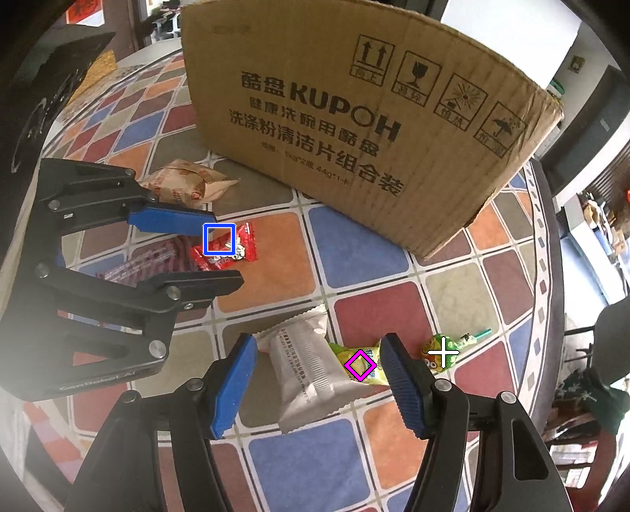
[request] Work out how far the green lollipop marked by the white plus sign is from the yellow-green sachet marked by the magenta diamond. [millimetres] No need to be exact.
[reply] 53 mm
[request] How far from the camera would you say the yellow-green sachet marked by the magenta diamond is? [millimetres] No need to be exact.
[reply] 129 mm
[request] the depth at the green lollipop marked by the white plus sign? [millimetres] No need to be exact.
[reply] 129 mm
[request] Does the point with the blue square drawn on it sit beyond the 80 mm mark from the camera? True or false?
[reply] true
